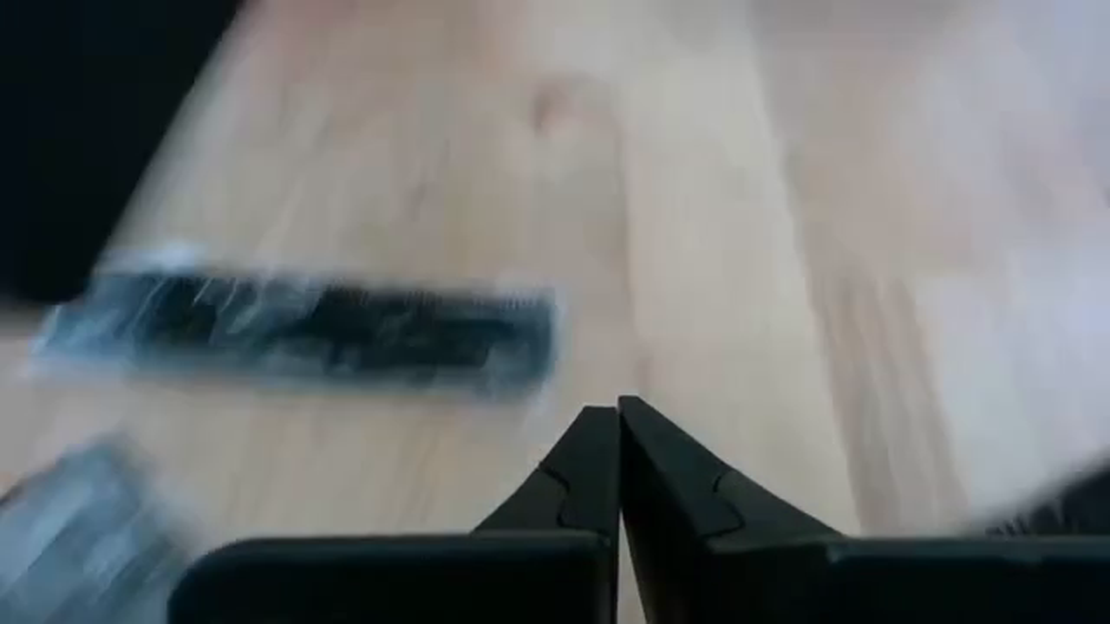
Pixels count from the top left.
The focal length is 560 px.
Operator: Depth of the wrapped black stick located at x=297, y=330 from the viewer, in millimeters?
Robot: Around 138 mm.
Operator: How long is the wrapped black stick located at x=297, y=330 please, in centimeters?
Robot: Around 12.6 cm.
